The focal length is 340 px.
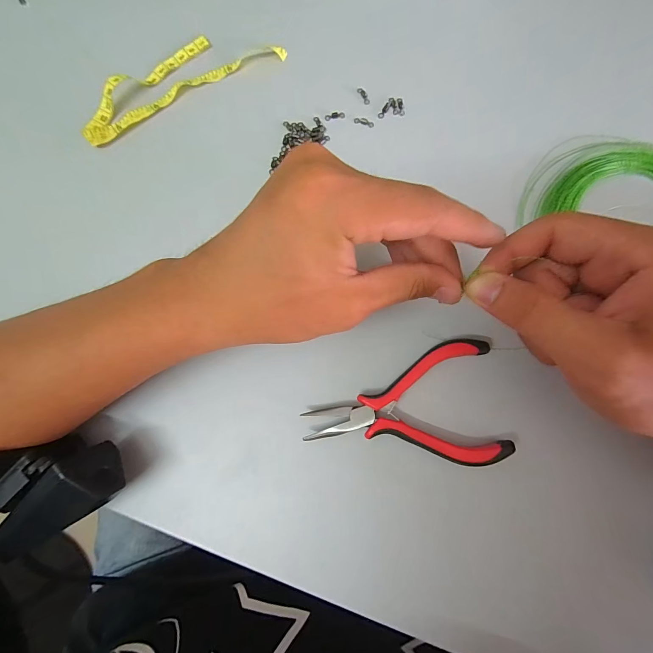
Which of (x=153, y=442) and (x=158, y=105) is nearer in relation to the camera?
(x=153, y=442)

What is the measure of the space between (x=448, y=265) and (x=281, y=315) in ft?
0.289

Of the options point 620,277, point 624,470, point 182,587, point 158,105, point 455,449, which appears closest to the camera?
point 620,277

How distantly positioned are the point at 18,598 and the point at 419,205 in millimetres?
324

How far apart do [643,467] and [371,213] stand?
9.58 inches

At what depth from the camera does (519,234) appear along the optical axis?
0.534ft

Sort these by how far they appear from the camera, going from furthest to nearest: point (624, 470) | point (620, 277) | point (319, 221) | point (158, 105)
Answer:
1. point (158, 105)
2. point (624, 470)
3. point (620, 277)
4. point (319, 221)

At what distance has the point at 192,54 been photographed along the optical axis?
265mm

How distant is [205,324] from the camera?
0.149 metres

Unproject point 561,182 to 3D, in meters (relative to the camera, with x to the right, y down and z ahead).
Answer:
(0.165, -0.101, 0.235)

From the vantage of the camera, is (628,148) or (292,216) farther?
(628,148)

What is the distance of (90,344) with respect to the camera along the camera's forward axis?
5.83 inches

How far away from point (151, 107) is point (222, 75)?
0.198 ft

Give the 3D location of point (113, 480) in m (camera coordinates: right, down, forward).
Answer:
(-0.112, 0.081, 0.177)

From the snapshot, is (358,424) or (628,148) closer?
(358,424)

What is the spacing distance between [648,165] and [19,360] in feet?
1.287

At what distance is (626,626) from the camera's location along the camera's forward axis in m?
0.192

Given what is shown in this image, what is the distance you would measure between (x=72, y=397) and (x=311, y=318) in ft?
0.391

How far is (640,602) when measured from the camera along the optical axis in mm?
194

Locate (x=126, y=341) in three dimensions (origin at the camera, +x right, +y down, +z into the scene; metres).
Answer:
(-0.090, 0.007, 0.150)

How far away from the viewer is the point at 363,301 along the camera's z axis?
15.3 centimetres

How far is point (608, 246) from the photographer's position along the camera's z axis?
0.467 feet

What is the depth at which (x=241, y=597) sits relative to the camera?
266 millimetres
